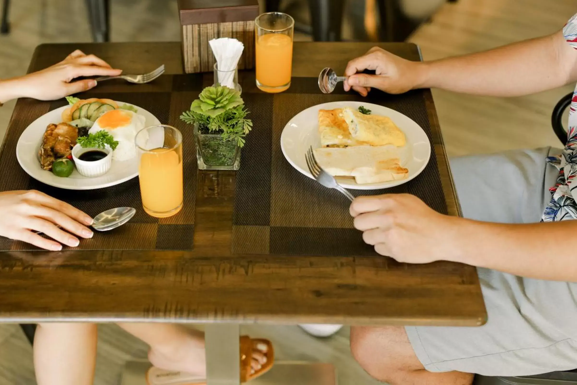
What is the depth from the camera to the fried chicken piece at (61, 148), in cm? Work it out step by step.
Edges: (50, 123), (50, 170)
Physical size parallel to the image plane ≈ 8.6 cm
Size in pixels = 170 − 123 = 47 px
Focal length ≈ 730 px
Depth = focal length × physical size / size in pixels = 730 × 8.6 / 47 = 133.6 cm
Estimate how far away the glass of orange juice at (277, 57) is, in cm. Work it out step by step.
Edges: (274, 12), (274, 93)
Physical size parallel to the image plane ≈ 16.8 cm
Size in pixels = 93 − 12 = 81 px
Depth = focal length × physical size / size in pixels = 730 × 16.8 / 81 = 151.4 cm
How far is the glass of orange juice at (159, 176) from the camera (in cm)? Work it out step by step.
Edges: (157, 124), (166, 217)
Physical size parallel to the image plane ≈ 15.5 cm
Size in pixels = √((166 − 157)² + (217 − 124)²) = 93 px
Depth = focal length × physical size / size in pixels = 730 × 15.5 / 93 = 121.7 cm
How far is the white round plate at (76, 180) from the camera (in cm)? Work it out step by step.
Edges: (28, 125), (160, 124)
Physical size parallel to the image plane ≈ 24.0 cm
Size in pixels = √((160 − 28)² + (125 − 124)²) = 132 px
Depth = focal length × physical size / size in pixels = 730 × 24.0 / 132 = 132.7 cm
